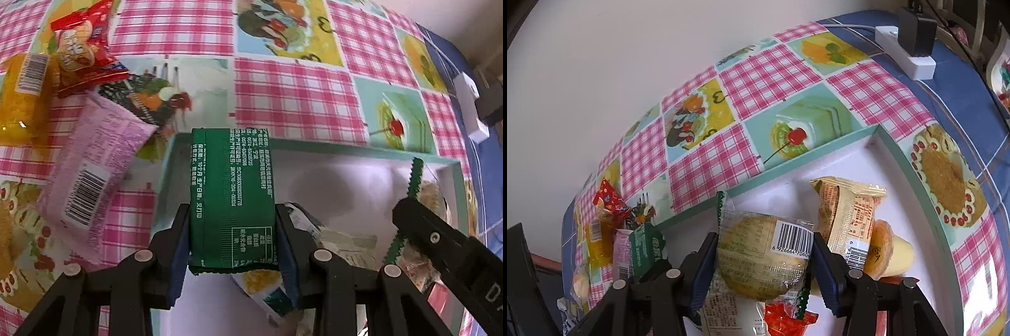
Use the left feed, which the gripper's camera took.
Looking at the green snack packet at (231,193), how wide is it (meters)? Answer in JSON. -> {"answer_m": 0.04}
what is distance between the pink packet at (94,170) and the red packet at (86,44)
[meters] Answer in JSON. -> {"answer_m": 0.10}
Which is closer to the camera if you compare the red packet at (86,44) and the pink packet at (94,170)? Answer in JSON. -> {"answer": "pink packet"}
